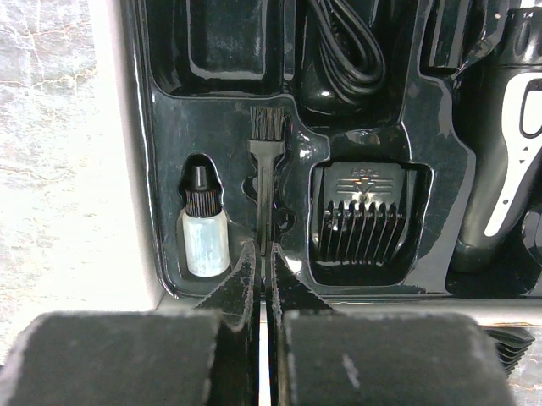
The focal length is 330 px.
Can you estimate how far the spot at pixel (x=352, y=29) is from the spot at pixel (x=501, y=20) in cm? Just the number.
5
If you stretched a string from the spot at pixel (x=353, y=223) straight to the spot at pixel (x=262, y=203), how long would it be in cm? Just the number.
5
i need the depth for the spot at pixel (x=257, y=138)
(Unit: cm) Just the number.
13
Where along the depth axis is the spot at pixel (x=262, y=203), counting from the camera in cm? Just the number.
14
